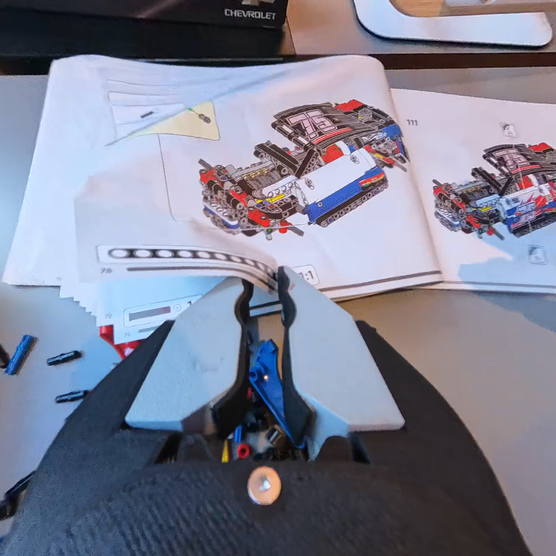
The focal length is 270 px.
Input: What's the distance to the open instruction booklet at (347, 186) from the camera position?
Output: Around 20.4 cm.
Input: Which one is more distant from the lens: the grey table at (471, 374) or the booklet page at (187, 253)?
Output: That's the grey table.
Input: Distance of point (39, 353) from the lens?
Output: Somewhere near 16.2 cm.
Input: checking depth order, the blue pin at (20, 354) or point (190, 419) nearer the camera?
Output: It looks like point (190, 419) is nearer.
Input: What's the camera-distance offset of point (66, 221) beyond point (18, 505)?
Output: 5.5 cm more distance.
